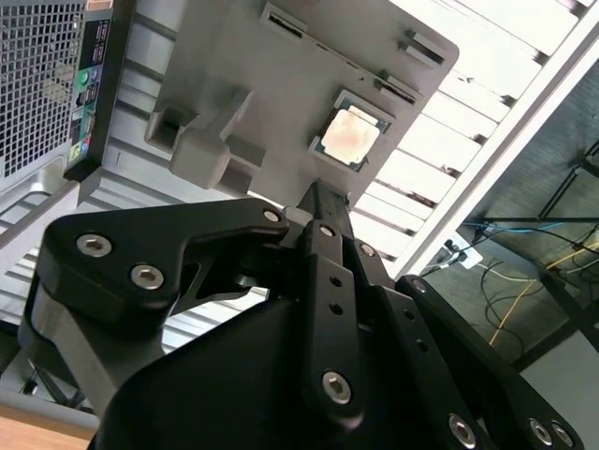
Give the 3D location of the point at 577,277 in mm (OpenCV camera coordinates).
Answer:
(1095, 218, 1438)

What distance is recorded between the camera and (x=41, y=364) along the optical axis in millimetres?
83

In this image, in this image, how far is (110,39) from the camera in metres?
0.304

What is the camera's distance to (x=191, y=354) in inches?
2.62

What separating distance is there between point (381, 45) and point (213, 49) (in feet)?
0.465

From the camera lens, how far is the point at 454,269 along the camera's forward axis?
1467 mm

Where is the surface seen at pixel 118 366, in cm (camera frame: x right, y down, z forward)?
(-3.3, 2.6, 6.7)

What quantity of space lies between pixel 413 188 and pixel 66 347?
14.03 inches

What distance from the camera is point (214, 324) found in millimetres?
500

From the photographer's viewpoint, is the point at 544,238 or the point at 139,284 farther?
the point at 544,238

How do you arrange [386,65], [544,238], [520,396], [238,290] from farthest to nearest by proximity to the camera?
[544,238]
[386,65]
[238,290]
[520,396]

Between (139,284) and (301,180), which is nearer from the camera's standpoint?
(139,284)

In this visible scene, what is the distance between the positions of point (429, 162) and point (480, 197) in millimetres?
69

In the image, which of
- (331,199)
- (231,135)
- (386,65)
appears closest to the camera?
(331,199)

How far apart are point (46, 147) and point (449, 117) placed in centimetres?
34.3

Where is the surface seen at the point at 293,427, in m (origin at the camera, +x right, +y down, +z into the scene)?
(-0.001, 0.035, 0.062)

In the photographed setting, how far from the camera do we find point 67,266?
0.222ft

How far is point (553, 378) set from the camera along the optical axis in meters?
1.570

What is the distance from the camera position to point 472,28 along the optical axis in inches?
11.99

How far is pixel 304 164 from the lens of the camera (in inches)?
14.45

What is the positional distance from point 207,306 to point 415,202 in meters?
0.290

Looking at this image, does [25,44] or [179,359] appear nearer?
[179,359]

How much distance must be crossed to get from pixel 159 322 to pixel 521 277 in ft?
5.555
